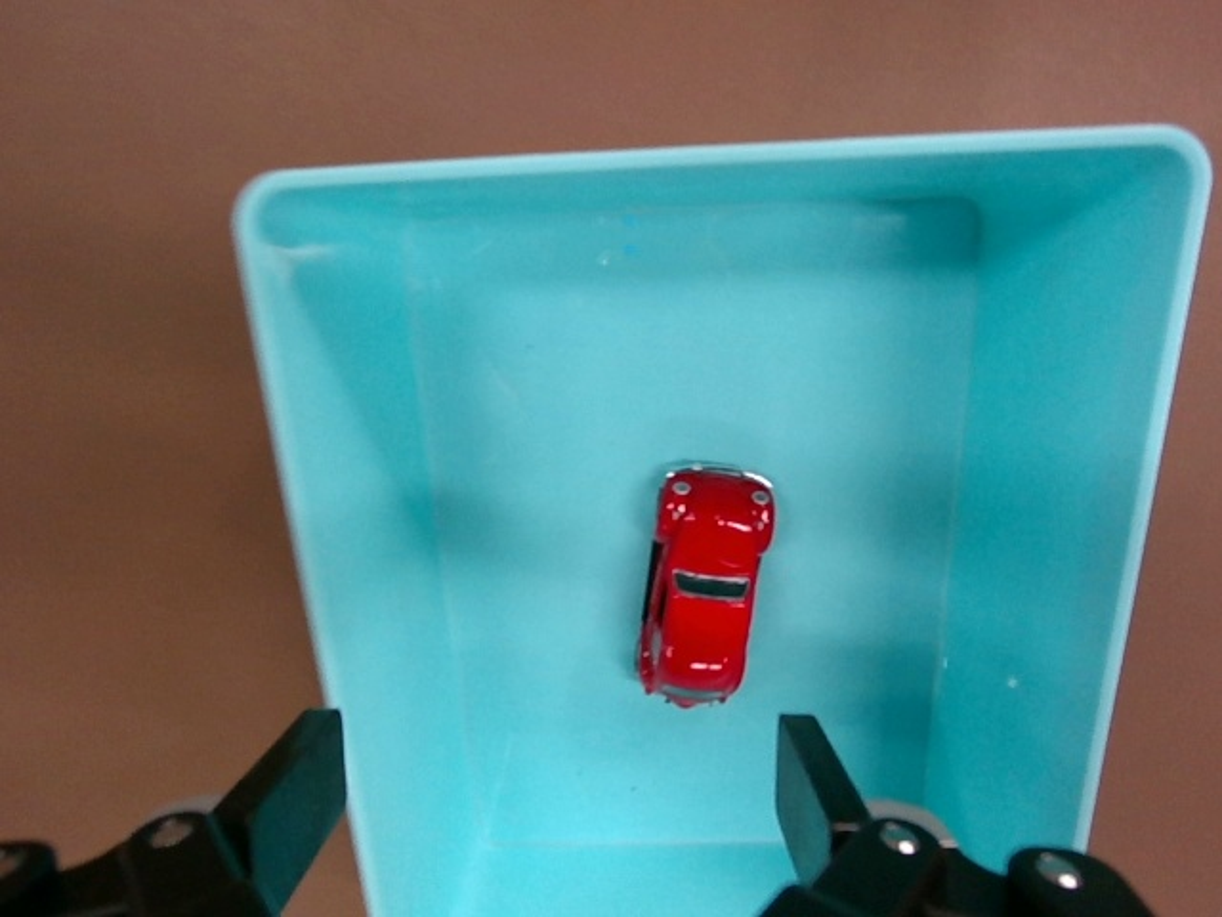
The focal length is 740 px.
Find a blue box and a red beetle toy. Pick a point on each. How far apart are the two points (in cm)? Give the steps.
Blue box: pixel (923, 329), depth ≈ 28.4 cm
Red beetle toy: pixel (715, 507), depth ≈ 28.9 cm
Difference across the image ≈ 10.6 cm
Depth difference = 28.9 - 28.4 = 0.5 cm
Straight-line distance = √(difference across the image² + depth difference²) = √(10.6² + 0.5²) = 10.6 cm
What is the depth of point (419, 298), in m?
0.285
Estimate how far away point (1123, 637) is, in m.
0.212
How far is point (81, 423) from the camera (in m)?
0.307
